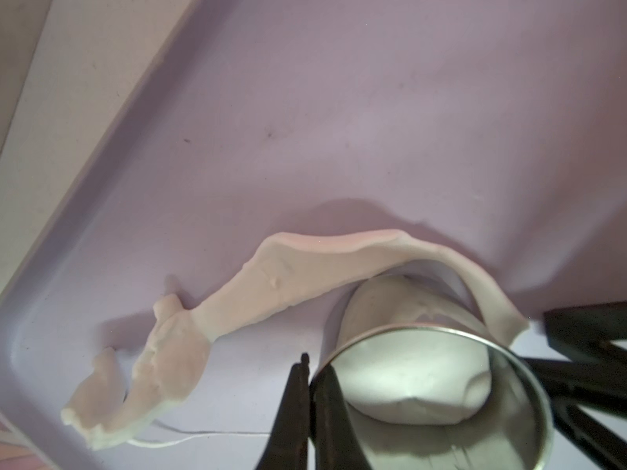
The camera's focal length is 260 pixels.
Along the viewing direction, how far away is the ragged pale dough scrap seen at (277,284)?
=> Close to 116 mm.
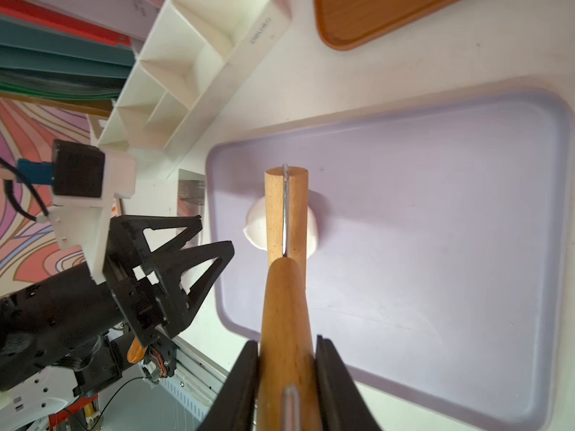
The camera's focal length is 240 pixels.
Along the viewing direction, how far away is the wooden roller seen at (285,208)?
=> Close to 160 mm.
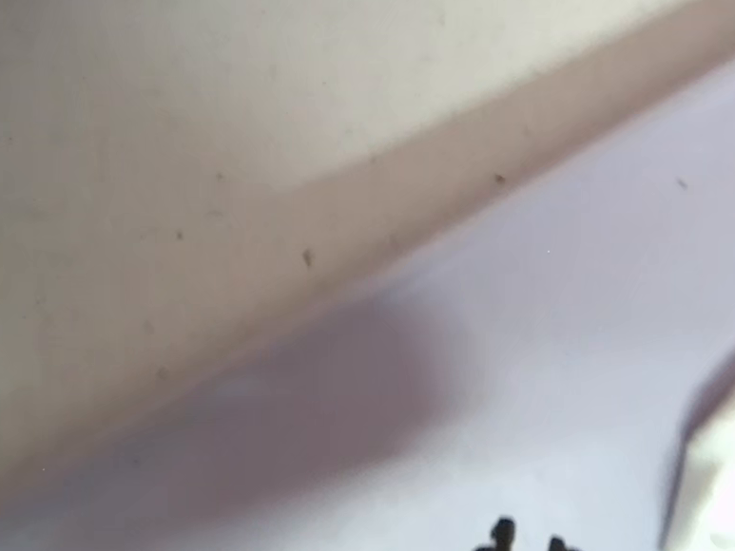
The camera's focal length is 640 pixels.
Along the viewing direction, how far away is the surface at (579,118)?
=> Close to 111 mm.
